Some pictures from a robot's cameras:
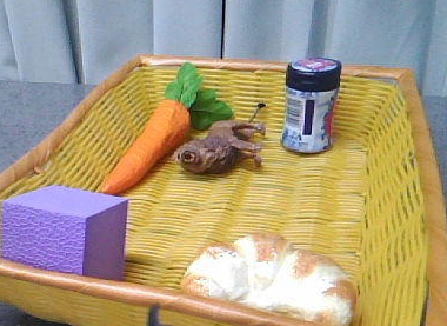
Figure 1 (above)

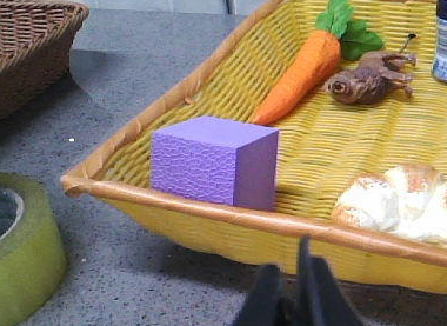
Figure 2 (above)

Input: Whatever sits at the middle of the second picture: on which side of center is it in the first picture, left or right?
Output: Left
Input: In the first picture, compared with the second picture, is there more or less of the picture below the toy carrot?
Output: Less
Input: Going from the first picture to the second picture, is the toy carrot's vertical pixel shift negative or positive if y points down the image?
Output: Negative
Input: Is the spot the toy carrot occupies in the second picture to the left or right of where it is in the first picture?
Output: Right
